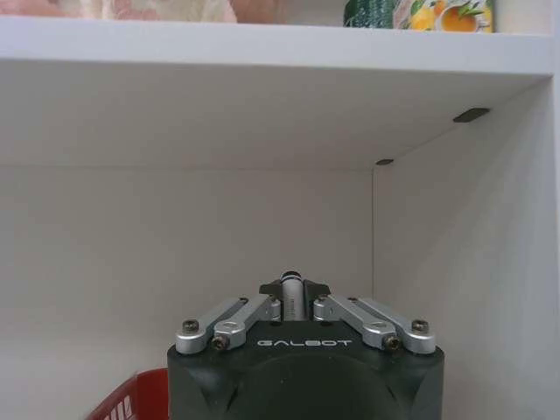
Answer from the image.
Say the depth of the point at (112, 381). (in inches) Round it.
around 14 in

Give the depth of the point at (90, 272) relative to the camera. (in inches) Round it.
around 14 in

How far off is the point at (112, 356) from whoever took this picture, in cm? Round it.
around 35 cm

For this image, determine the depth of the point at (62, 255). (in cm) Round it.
around 35 cm

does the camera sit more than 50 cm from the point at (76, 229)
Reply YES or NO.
NO

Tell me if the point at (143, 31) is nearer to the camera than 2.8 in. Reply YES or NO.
NO

